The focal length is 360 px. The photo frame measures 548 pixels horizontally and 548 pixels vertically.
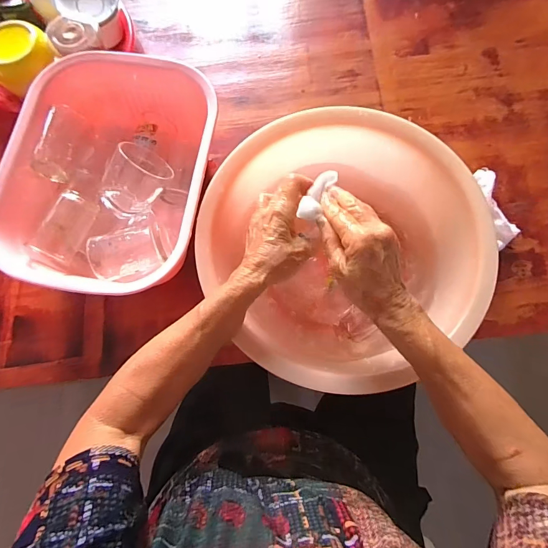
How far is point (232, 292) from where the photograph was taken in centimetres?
34.0

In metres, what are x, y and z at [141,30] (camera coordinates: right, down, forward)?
(-0.224, -0.411, 0.605)

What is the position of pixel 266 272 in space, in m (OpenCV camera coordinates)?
(-0.007, -0.002, 0.348)

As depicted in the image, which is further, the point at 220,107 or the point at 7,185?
the point at 220,107

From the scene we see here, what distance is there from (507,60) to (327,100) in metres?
0.302

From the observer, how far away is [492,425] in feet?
0.968

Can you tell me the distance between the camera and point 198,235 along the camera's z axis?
40.4cm

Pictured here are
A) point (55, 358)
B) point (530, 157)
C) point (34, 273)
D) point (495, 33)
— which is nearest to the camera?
point (34, 273)

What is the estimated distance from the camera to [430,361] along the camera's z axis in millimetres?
311

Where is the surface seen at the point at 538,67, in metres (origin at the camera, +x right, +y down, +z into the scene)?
(0.424, -0.331, 0.575)

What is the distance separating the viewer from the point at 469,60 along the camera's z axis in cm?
58.1

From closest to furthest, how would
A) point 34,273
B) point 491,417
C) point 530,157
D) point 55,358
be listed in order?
point 491,417 → point 34,273 → point 55,358 → point 530,157

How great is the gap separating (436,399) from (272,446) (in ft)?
0.725

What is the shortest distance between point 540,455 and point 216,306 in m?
0.292

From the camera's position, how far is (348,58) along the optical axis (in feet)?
1.907

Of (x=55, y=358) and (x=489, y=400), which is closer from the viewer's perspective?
(x=489, y=400)

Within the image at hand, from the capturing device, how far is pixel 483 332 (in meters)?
0.482

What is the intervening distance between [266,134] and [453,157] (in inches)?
8.65

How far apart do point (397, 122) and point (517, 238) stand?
0.246m

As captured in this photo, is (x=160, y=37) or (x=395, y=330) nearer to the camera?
(x=395, y=330)

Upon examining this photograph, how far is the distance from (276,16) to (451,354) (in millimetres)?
611

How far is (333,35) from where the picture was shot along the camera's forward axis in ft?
1.940

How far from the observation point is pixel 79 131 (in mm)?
462
